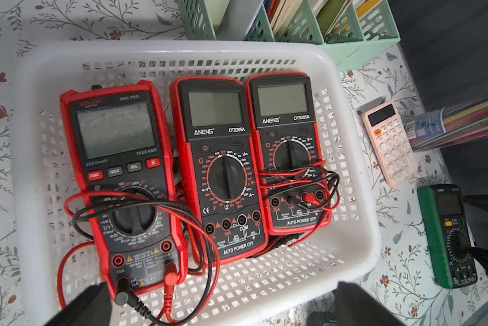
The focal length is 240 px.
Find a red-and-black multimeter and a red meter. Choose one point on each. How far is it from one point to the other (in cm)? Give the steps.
Red-and-black multimeter: pixel (209, 101), depth ≈ 25.9 cm
Red meter: pixel (283, 115), depth ≈ 29.6 cm
Gap across the image ≈ 8.9 cm
Depth gap = 29.6 - 25.9 = 3.7 cm
Total distance = √(gap across the image² + depth gap²) = √(8.9² + 3.7²) = 9.6 cm
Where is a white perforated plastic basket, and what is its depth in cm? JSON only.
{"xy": [264, 284], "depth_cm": 26.1}
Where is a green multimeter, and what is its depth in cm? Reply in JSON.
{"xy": [441, 203], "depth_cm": 43.9}
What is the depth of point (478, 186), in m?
0.52
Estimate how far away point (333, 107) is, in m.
0.31
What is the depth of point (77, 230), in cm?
22.2
